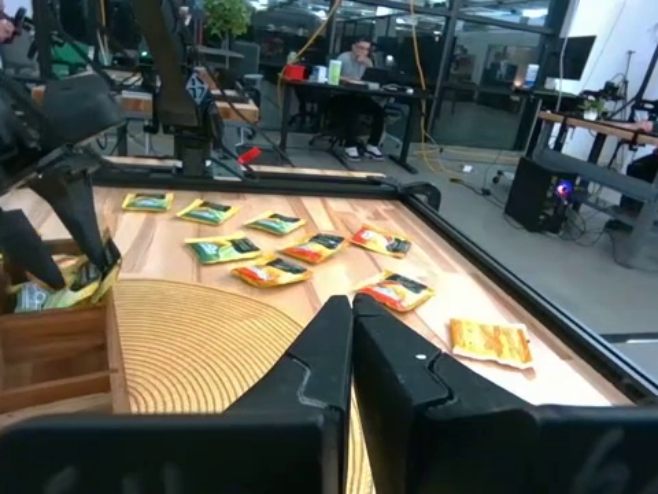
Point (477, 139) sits 4.534 m from the camera.
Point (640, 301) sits 2.481 m from the camera.
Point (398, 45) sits 4.060 m from the camera.
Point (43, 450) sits 0.032 m from the camera.
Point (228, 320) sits 0.397 m from the camera.
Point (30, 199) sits 0.591 m from the camera.
